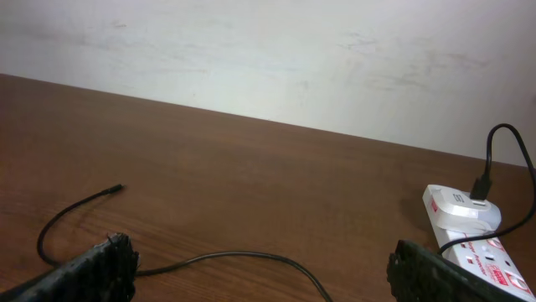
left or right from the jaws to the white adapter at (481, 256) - Right
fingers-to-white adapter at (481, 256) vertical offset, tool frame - 15.6 centimeters down
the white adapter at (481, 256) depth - 29.4 centimeters
